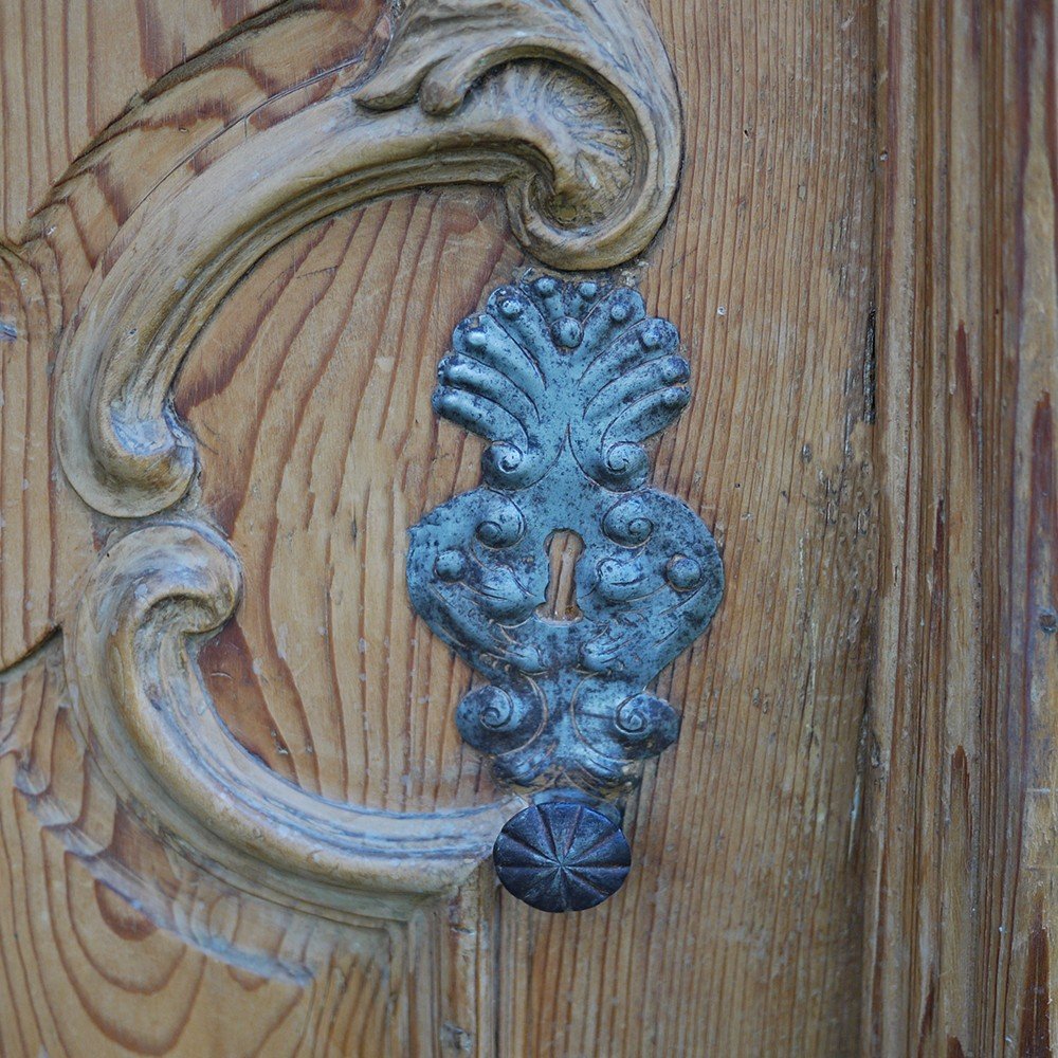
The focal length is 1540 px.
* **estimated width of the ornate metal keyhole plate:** 6.5 centimetres
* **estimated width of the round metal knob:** 2.9 centimetres
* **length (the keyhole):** 2.0 centimetres
